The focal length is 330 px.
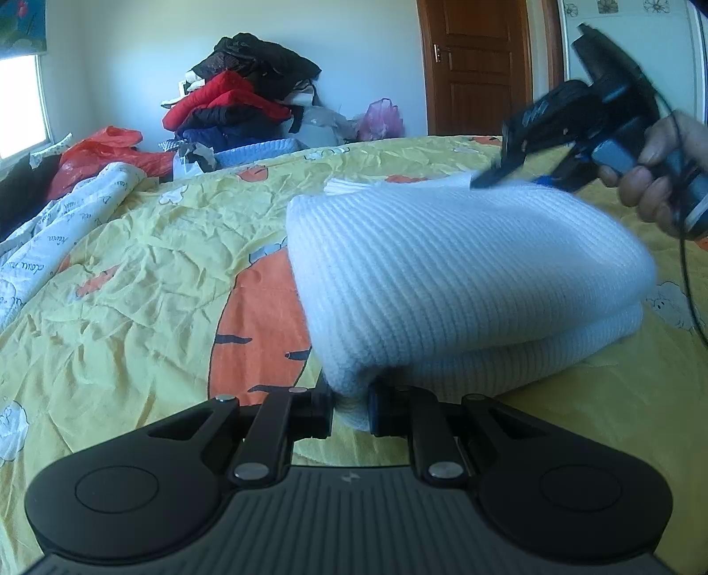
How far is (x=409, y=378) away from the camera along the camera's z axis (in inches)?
4.94

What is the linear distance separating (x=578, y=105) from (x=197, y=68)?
6.860 feet

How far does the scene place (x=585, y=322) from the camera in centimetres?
14.6

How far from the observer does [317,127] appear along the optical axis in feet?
5.606

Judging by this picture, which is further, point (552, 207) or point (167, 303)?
point (167, 303)

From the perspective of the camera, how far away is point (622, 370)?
154 millimetres

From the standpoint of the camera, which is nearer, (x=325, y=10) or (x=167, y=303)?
(x=167, y=303)

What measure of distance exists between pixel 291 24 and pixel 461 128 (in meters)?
1.428

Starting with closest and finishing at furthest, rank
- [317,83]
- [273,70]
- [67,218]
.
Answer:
[67,218]
[273,70]
[317,83]

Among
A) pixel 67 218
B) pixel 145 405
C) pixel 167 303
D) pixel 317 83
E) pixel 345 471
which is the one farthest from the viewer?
pixel 317 83

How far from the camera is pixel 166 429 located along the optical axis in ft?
0.244

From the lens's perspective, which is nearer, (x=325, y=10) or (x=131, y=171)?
(x=131, y=171)

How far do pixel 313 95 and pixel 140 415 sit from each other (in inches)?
78.78

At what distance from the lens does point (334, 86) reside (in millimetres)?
1962

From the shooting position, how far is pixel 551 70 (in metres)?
1.007

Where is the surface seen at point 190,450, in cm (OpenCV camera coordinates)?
(-3.6, 3.5, 6.3)

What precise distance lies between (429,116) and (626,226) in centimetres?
216.8

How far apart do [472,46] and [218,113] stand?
70.85 inches

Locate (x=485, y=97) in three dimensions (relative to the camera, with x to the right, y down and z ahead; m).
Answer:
(1.002, -1.454, 1.990)

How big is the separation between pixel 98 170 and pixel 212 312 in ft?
2.624

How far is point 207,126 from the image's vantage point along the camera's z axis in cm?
141.7

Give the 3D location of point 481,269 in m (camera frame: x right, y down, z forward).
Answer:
(0.054, -0.011, 0.129)

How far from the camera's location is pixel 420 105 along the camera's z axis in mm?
2050
